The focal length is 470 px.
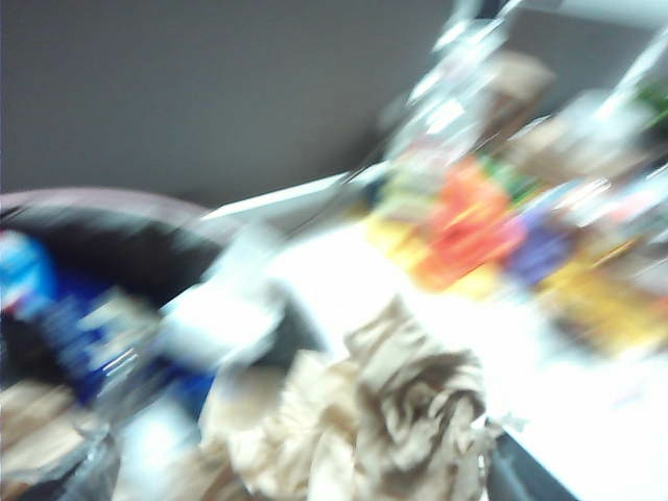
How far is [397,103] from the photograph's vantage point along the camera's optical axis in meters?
0.827

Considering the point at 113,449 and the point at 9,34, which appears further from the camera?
the point at 9,34

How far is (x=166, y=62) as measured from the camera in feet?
1.576

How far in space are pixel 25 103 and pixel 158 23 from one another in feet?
0.453

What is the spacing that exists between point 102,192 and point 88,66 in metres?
0.148

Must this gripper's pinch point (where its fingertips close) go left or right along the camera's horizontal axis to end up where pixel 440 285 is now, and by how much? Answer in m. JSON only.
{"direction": "right", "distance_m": 0.164}

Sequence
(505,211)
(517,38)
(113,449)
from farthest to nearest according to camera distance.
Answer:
(517,38), (505,211), (113,449)

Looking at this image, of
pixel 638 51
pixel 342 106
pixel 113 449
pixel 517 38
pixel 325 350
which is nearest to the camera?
pixel 113 449

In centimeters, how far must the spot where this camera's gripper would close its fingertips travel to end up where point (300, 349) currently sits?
16.3

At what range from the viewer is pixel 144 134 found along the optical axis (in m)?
0.518

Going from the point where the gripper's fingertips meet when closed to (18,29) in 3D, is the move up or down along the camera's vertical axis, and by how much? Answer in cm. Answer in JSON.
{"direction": "up", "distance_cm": 21.3}

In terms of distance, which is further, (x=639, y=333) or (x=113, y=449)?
(x=639, y=333)

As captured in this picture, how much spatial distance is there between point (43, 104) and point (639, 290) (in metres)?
0.908

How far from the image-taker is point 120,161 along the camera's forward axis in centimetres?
52.0

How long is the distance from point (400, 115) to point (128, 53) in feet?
1.649

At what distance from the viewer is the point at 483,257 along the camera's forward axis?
0.788m

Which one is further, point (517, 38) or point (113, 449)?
point (517, 38)

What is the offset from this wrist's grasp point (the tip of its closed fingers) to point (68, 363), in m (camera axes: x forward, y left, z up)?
(0.106, 0.106, -0.009)

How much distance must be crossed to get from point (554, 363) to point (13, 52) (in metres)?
0.758

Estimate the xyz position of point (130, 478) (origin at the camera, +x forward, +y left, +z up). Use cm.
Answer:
(19.6, 8.7, -9.3)

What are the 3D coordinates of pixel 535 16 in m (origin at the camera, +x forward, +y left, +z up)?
(0.966, -0.392, 0.478)

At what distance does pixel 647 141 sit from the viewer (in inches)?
46.68

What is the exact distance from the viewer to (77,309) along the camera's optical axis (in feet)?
0.815

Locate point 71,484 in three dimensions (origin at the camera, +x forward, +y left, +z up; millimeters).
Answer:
(78, 45, -39)

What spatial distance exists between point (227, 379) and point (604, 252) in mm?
746

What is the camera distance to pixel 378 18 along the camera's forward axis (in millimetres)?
651

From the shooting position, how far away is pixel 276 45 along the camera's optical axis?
1.843 feet
